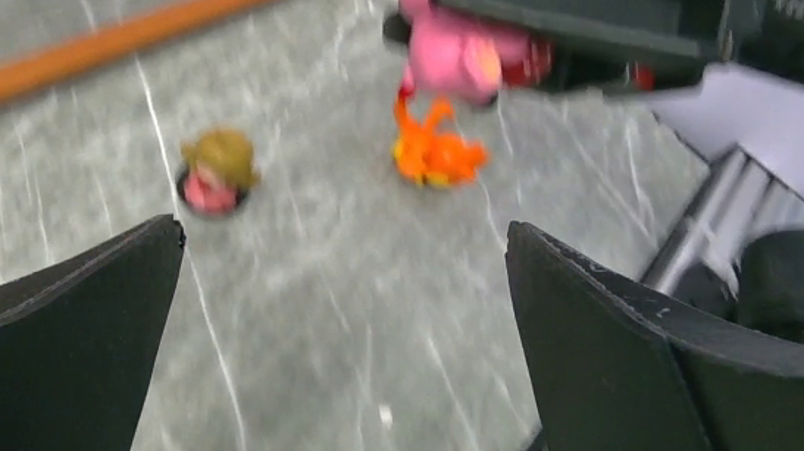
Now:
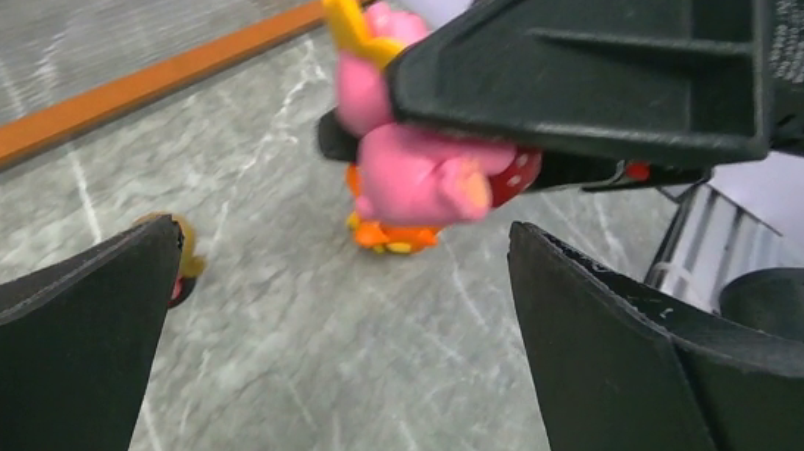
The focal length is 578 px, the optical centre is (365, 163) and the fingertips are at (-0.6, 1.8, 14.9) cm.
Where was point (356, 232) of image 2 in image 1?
[398, 161]
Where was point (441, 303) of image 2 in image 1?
[473, 236]
